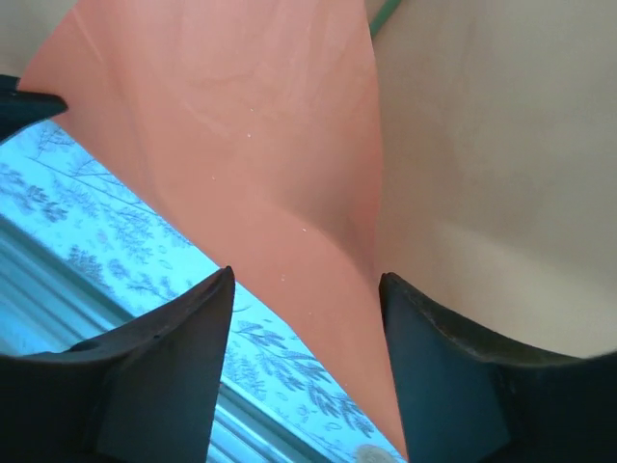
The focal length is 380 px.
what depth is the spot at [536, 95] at Approximately 14.8cm.
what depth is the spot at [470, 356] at Approximately 6.8cm.
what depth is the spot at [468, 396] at Approximately 6.8cm.
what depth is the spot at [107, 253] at Approximately 29.1cm.
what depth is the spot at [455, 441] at Approximately 7.4cm.
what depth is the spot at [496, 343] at Approximately 7.7cm.
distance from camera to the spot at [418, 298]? I'd estimate 11.1cm.
